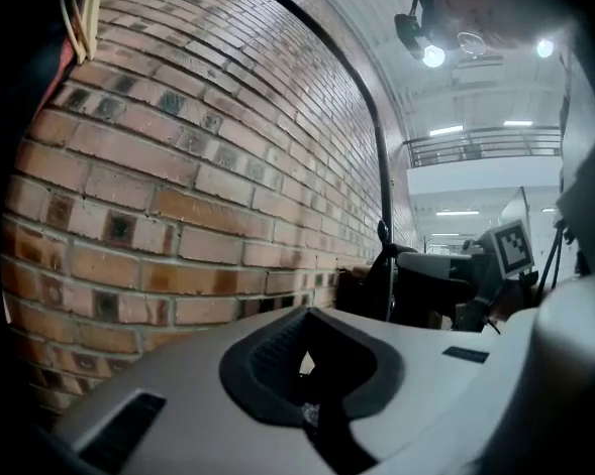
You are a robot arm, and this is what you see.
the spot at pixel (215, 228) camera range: 0.28m.
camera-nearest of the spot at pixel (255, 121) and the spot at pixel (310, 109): The spot at pixel (255, 121).
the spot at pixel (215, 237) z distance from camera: 0.28m.
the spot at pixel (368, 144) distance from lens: 0.91m.
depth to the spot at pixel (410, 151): 3.29m.
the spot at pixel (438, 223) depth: 4.16m.
